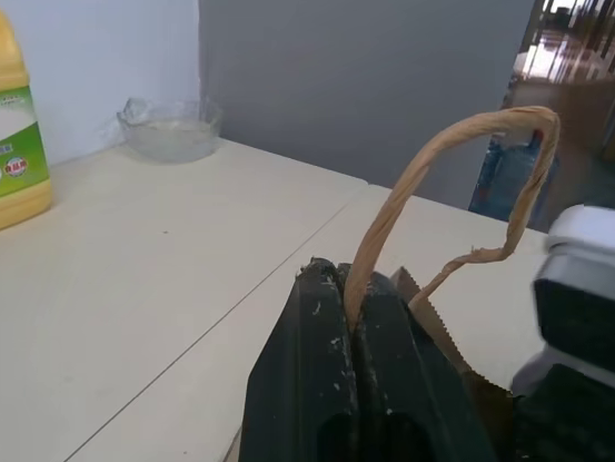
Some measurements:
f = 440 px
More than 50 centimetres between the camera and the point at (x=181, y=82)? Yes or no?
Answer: yes
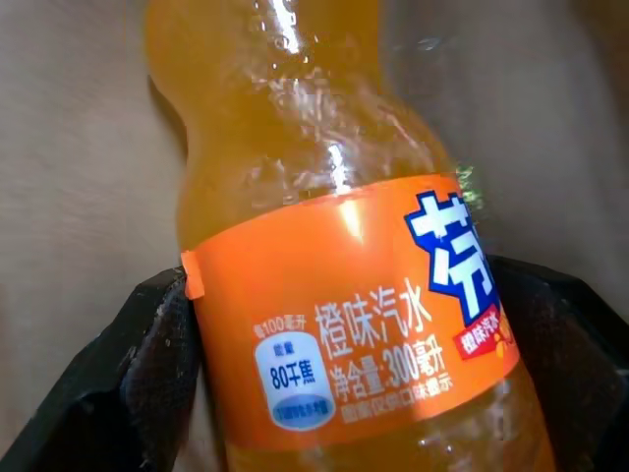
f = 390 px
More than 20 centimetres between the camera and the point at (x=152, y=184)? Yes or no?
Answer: no
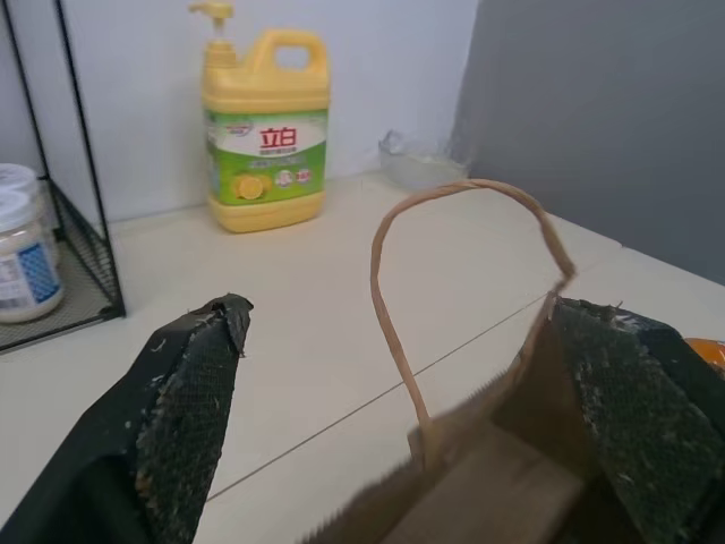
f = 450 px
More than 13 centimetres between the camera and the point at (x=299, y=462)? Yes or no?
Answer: yes
